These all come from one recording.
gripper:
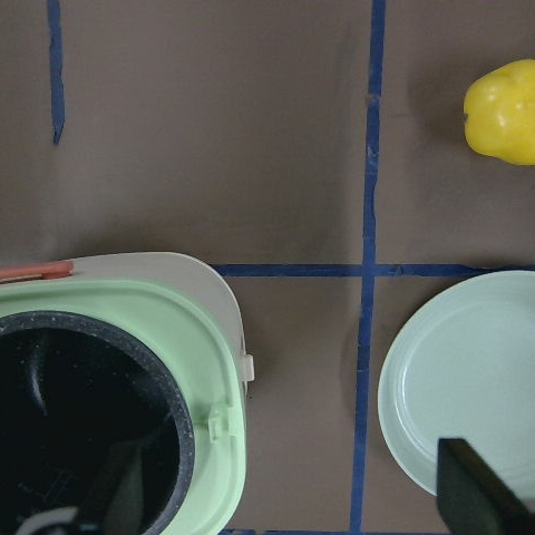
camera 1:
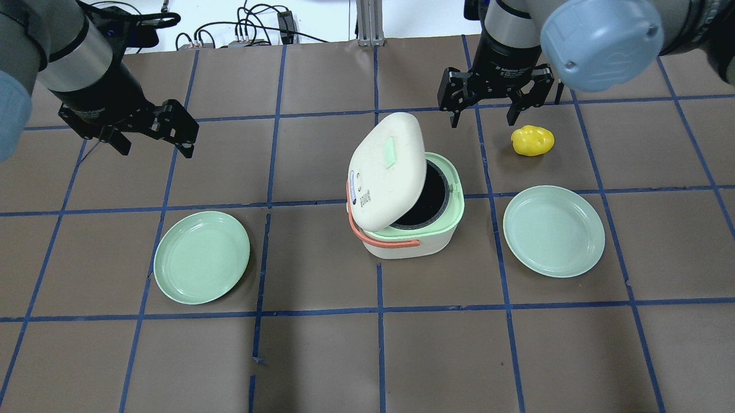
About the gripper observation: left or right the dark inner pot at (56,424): Left.
